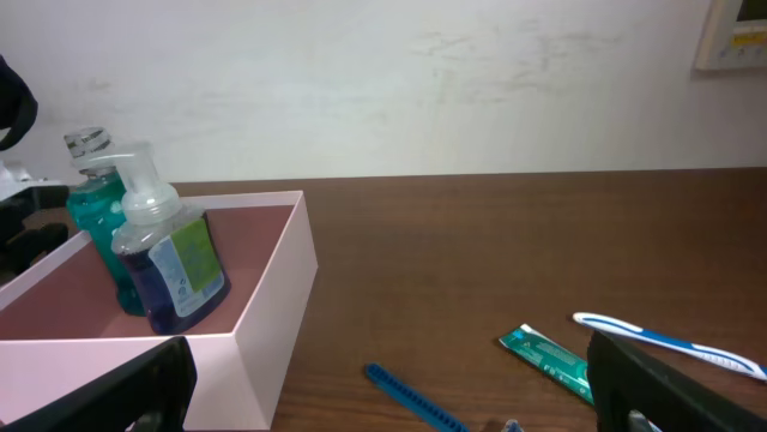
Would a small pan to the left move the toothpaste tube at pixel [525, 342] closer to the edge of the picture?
yes
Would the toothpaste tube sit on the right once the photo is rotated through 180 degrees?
no
